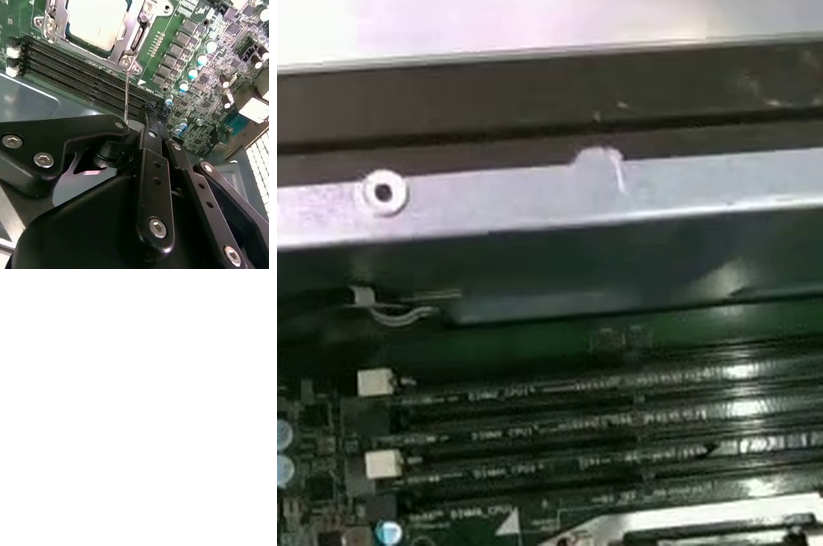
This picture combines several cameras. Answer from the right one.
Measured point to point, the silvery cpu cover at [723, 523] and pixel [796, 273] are 7 cm apart.
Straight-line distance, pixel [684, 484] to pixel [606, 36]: 14 cm.
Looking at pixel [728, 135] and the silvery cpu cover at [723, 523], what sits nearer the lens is pixel [728, 135].
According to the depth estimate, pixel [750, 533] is 23 cm from the camera.
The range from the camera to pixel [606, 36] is 28 cm.
